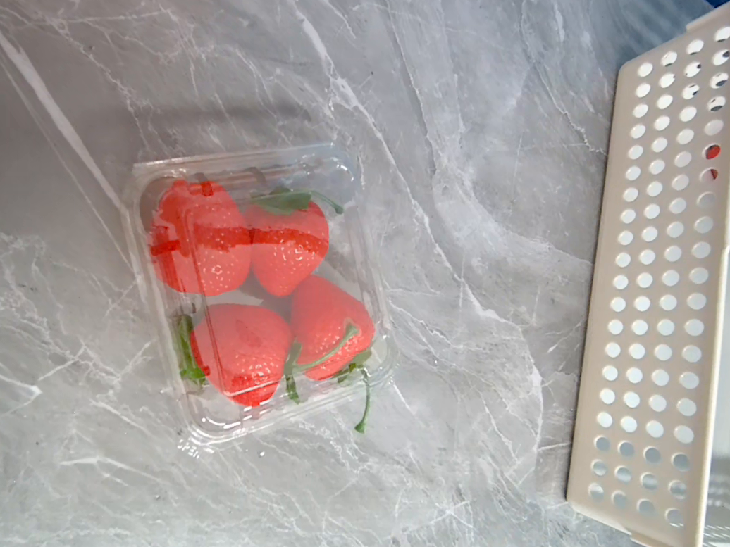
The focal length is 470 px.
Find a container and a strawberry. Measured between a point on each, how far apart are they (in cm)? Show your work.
Container: pixel (249, 241), depth ≈ 18.5 cm
Strawberry: pixel (197, 238), depth ≈ 17.4 cm
Gap in the image plane ≈ 1.7 cm
Depth gap = 18.5 − 17.4 = 1.1 cm
Straight-line distance = √(gap in the image plane² + depth gap²) = √(1.7² + 1.1²) = 2.0 cm
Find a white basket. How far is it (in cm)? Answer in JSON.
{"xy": [681, 452], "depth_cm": 27.2}
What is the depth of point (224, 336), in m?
0.177
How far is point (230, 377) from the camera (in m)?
0.178
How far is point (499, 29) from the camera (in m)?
0.303
